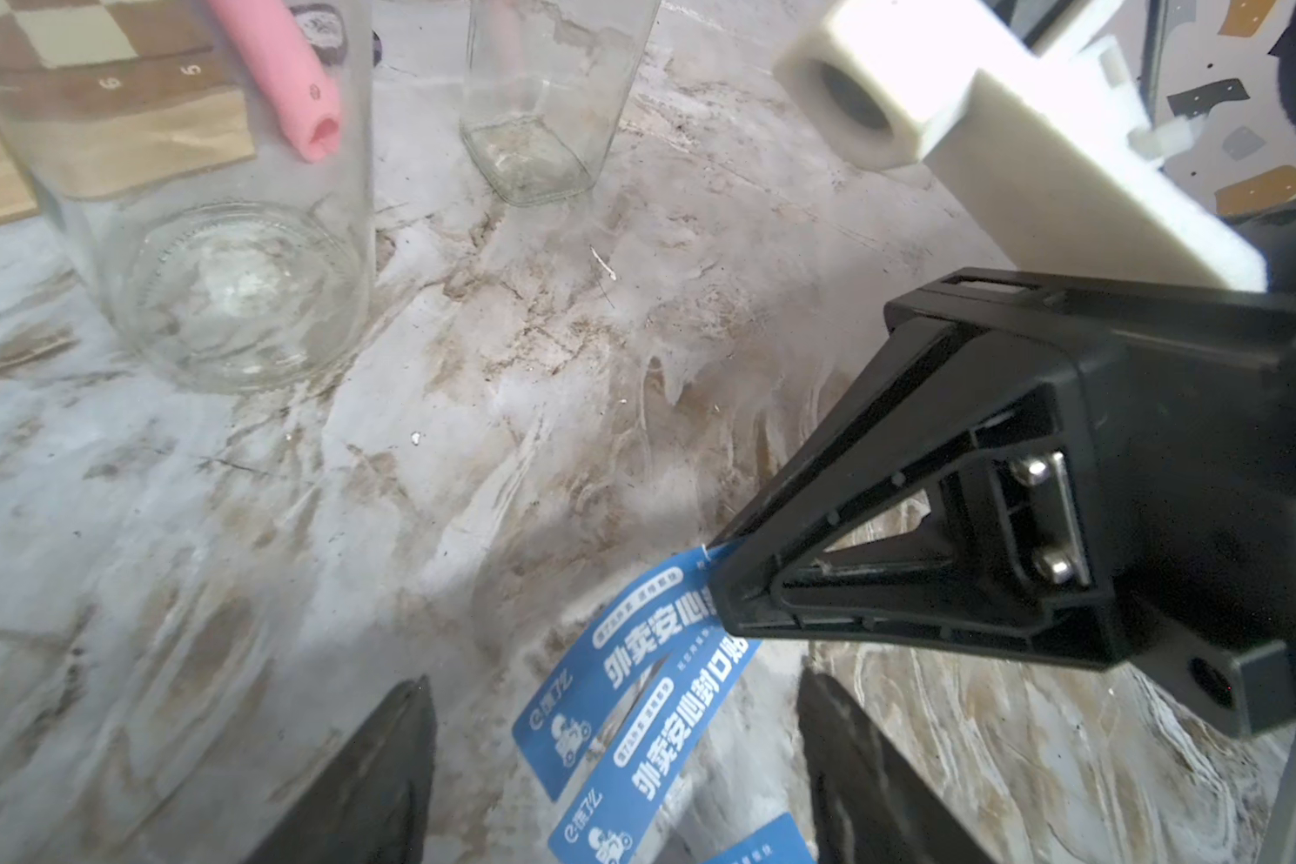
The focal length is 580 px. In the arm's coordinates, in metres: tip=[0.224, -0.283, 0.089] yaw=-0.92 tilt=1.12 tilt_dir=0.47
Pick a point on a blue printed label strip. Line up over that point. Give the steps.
Blue printed label strip: pixel (657, 616)
Spot straight below the gripper: (566, 731)
Error right in the image ≈ 0.017 m
Error up in the image ≈ 0.021 m
Image right, in the arm's axes = (cos(yaw), sin(yaw)) = (cos(-0.92), sin(-0.92)) = (0.606, -0.796)
Image up, in the arm's axes = (-sin(yaw), cos(yaw)) = (0.796, 0.606)
Move = error right × image right + error up × image up = 0.017 × (0.606, -0.796) + 0.021 × (0.796, 0.606) = (0.027, -0.001) m
Target = tip + move = (0.224, -0.283) + (0.027, -0.001) = (0.251, -0.284) m
Length of the move = √(0.027² + (-0.001)²) = 0.027 m
Already lined up (within 0.02 m)? 0.027 ≥ 0.02, so no
